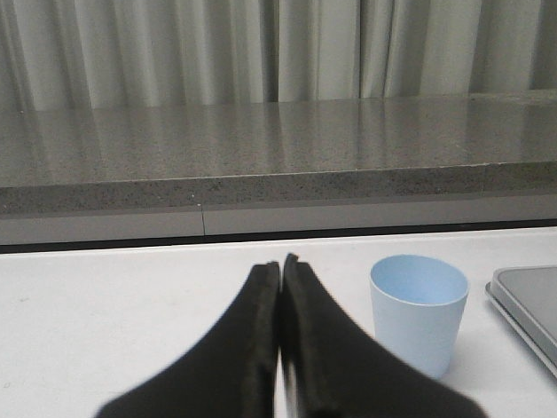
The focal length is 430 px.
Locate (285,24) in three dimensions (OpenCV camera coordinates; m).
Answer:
(0.017, -0.465, 1.082)

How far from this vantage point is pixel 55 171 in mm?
615

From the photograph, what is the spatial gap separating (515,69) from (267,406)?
1.325 metres

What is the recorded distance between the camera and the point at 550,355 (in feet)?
1.122

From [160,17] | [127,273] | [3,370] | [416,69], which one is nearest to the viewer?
[3,370]

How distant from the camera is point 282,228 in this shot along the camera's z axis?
60.7cm

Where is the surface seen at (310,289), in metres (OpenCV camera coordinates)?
(0.008, 0.019, 0.103)

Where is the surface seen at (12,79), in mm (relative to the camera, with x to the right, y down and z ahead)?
(-704, -344, 1152)

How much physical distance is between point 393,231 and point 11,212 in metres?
0.513

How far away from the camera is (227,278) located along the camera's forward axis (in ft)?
1.697

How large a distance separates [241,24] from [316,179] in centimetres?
71.2

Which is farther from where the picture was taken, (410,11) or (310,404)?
(410,11)

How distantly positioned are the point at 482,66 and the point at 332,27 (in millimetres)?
436

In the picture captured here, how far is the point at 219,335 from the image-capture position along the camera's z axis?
0.270 feet

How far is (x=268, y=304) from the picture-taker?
98mm

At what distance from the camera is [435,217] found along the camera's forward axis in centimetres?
60.6

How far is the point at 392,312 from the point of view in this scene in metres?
0.336

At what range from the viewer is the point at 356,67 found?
1131 millimetres

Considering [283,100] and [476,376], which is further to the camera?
[283,100]

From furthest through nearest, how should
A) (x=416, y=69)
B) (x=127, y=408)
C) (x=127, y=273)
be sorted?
(x=416, y=69) → (x=127, y=273) → (x=127, y=408)

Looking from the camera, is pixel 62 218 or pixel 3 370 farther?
pixel 62 218

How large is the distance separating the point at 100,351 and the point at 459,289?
31.9 centimetres

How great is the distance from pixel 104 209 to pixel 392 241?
38.5 centimetres
